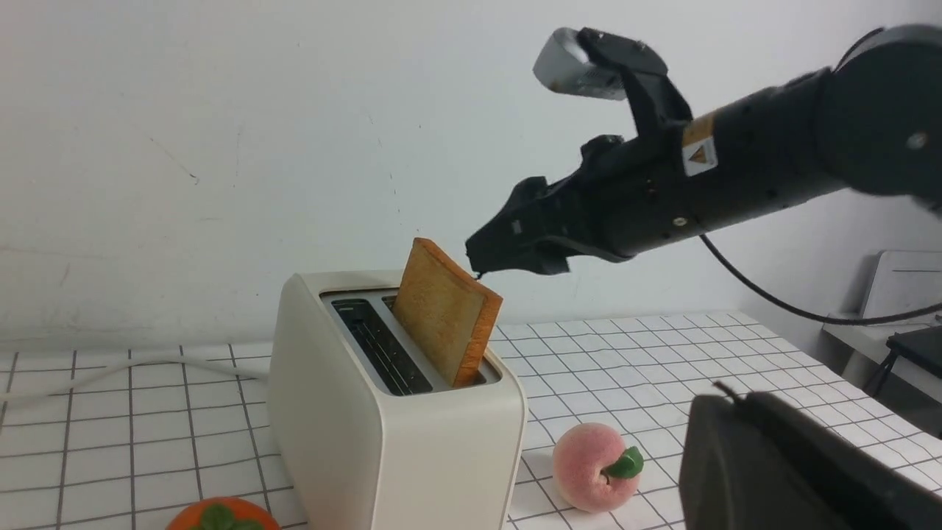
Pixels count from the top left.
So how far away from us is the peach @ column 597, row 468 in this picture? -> 22.9 inches
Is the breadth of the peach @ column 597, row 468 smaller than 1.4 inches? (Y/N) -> N
